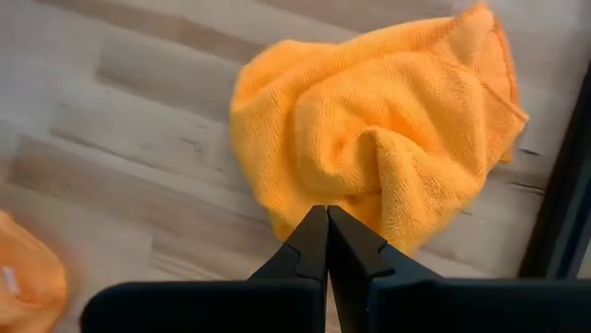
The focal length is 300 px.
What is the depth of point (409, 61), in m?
0.183
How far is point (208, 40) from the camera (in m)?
0.213
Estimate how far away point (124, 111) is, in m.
0.217
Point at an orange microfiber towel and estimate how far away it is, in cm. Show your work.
Position in the image: (379, 119)
Edges: (243, 167), (525, 113)
Size in the image = sqrt((525 - 243)^2 + (167 - 113)^2) = 287 px
Real size ≈ 18.0 cm
Distance = focal length * real size / size in the image = 300 * 18.0 / 287 = 18.8 cm
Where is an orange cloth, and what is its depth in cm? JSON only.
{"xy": [31, 268], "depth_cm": 21.4}
